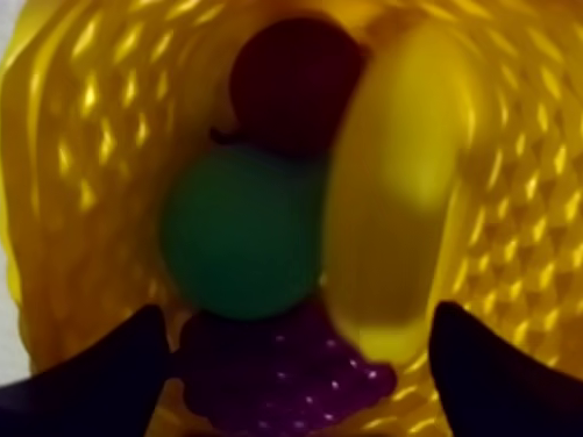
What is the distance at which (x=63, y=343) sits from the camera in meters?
0.10

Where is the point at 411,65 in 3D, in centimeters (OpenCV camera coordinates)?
(4.4, -5.7, 15.6)

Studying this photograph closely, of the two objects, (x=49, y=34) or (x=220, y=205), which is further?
(x=220, y=205)

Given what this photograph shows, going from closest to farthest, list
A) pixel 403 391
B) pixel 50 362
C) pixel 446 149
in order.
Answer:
pixel 50 362 < pixel 446 149 < pixel 403 391

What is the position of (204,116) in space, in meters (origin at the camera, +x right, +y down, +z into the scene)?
(-0.031, -0.036, 0.156)

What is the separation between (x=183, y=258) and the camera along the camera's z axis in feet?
0.50

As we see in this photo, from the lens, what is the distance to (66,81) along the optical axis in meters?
0.09

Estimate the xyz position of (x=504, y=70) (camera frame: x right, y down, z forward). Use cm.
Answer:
(7.9, -5.6, 15.0)

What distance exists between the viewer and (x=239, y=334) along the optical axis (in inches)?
6.84

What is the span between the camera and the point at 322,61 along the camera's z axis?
13.6 centimetres

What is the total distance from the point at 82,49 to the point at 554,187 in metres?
0.16

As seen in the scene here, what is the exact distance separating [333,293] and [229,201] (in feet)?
0.20

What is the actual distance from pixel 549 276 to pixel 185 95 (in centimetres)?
15.0

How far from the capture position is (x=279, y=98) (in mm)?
140

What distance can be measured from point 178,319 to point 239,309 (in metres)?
0.03

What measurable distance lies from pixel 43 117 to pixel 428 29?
0.438 ft

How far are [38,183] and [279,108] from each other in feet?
0.26

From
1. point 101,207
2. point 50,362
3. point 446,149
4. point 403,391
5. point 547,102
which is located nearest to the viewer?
point 50,362

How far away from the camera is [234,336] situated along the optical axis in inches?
6.84

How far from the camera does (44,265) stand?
93 mm

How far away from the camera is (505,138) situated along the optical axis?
16.8 cm

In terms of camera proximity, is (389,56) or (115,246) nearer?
(115,246)
